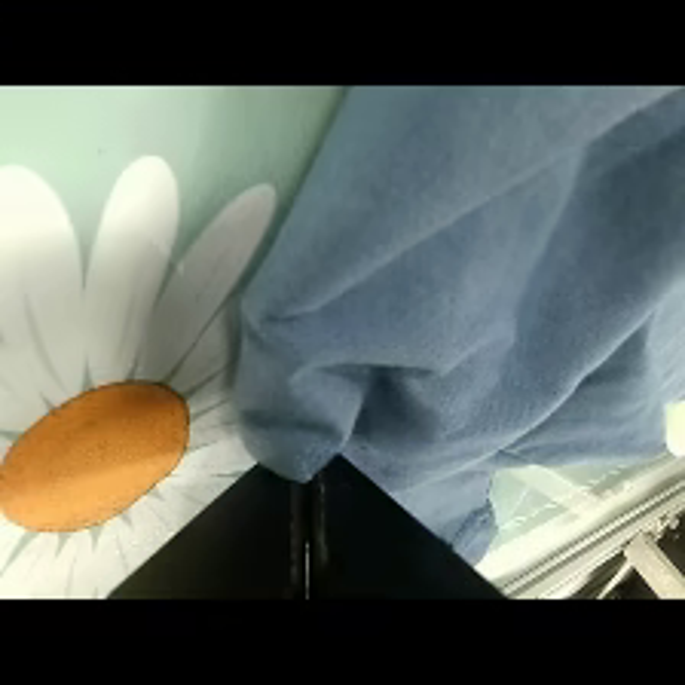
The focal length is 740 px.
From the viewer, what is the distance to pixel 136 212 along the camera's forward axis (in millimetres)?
111

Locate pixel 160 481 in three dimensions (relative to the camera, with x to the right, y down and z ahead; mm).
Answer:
(-34, 27, 156)

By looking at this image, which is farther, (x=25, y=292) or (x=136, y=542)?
(x=136, y=542)

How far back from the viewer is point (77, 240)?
109 millimetres

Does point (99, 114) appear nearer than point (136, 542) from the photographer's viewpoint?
Yes

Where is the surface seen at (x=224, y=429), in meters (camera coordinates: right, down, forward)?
(-0.020, 0.016, 0.158)

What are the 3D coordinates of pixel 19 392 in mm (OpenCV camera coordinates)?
(-48, 6, 118)

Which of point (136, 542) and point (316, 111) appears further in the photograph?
point (136, 542)

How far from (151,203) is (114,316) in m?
0.02

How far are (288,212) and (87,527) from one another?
0.08 meters

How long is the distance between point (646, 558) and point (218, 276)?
0.53m

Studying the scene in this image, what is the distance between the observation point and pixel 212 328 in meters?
0.14

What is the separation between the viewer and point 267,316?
13.3 centimetres

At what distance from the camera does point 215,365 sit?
0.14 m

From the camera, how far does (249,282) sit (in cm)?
13.4

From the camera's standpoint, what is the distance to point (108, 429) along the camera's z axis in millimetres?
135

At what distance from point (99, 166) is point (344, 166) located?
41mm

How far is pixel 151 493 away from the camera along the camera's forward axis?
0.513 feet

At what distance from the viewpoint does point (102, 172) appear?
0.10 meters

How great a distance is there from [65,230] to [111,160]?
0.48 inches
